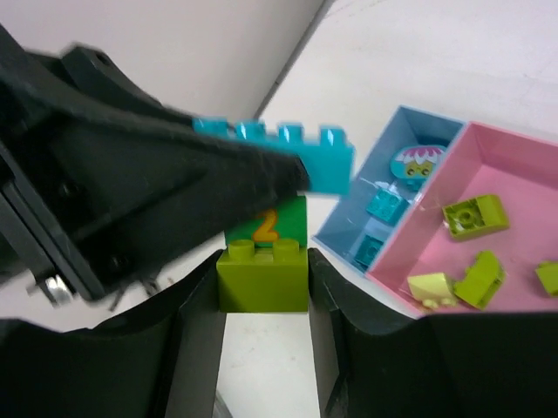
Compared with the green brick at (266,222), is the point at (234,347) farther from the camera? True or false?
True.
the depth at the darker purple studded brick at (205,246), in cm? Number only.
No darker purple studded brick visible.
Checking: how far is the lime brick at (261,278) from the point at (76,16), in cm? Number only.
54.3
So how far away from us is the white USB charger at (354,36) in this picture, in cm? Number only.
No white USB charger in view.
